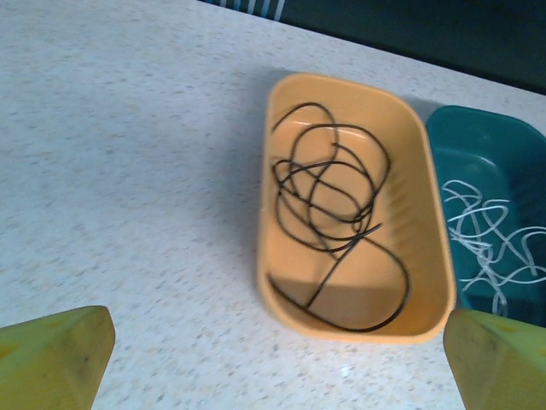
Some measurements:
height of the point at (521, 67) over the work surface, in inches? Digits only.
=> 1.1
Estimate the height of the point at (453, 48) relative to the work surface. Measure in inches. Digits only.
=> 1.1
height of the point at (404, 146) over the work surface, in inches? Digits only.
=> 1.6
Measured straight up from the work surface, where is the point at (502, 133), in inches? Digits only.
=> 2.0
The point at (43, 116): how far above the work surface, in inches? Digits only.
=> 0.0
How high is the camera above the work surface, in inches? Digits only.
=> 11.5
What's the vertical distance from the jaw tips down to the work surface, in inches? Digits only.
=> 7.8
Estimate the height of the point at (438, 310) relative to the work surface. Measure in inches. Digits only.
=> 2.4
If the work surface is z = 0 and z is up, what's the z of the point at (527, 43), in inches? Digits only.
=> 2.4
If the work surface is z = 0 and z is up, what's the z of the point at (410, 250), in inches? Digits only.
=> 1.1
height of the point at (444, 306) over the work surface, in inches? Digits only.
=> 2.5
